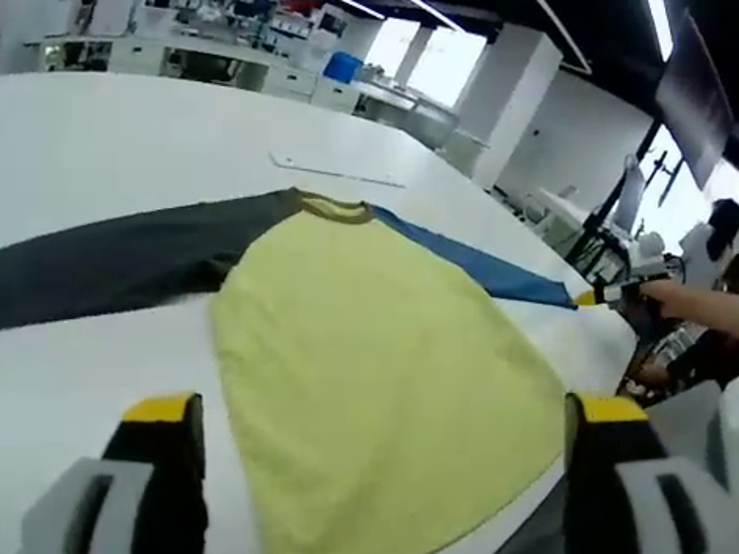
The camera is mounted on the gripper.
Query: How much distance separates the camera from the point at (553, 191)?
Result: Looks like 450.0 centimetres.
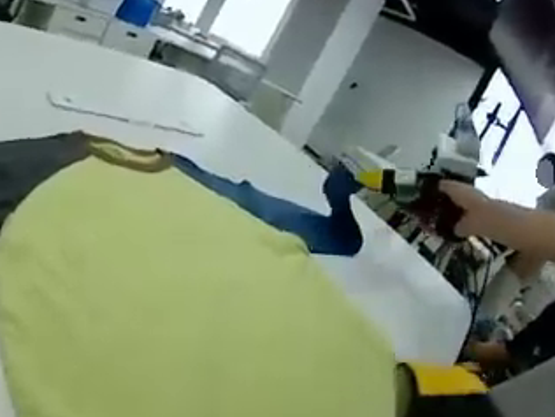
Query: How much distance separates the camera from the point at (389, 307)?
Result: Looks like 49.6 centimetres.
